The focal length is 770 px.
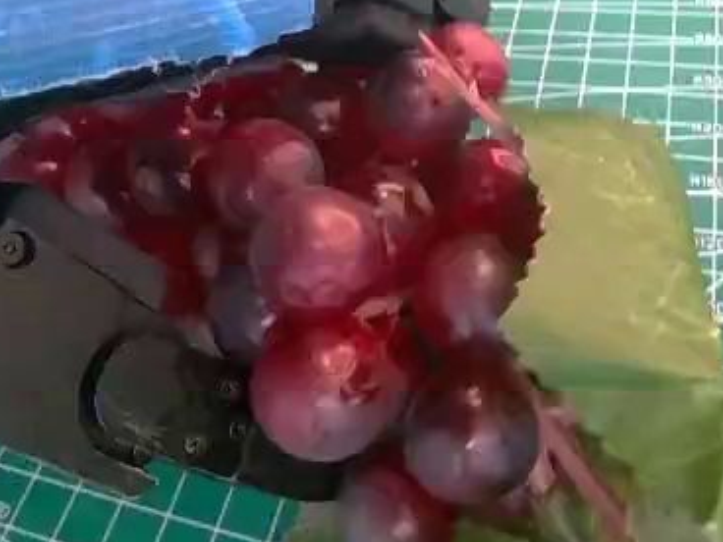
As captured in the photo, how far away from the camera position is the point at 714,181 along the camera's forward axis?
0.547ft

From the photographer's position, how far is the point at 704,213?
162 mm

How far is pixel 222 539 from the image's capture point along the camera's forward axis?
13.5cm

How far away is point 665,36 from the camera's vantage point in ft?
0.635

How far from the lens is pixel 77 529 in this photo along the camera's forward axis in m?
0.140

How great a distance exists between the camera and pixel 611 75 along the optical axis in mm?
189

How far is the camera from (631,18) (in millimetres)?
199

